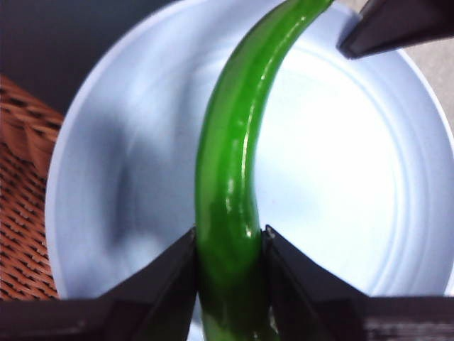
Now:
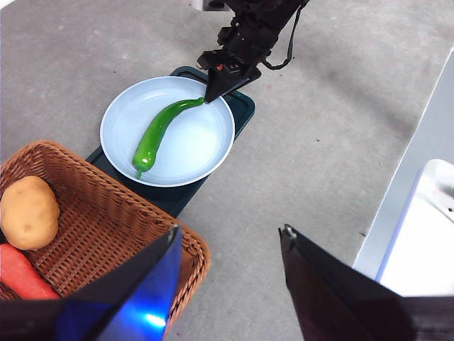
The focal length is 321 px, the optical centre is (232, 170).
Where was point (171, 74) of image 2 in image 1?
out of view
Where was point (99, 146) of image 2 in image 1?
out of view
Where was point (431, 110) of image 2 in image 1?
out of view
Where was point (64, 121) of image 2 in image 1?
out of view
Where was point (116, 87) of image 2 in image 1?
out of view
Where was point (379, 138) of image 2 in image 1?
out of view
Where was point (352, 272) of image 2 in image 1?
on the gripper
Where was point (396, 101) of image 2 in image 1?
out of view
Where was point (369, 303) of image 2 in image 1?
on the gripper
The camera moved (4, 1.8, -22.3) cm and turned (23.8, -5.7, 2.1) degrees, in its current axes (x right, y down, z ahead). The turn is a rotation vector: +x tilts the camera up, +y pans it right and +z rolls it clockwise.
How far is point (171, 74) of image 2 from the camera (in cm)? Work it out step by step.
Same point in image 1: out of view, so can't triangulate
Depth ≈ 57.1 cm
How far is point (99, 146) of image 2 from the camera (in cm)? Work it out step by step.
Same point in image 1: out of view, so can't triangulate
Depth ≈ 49.7 cm
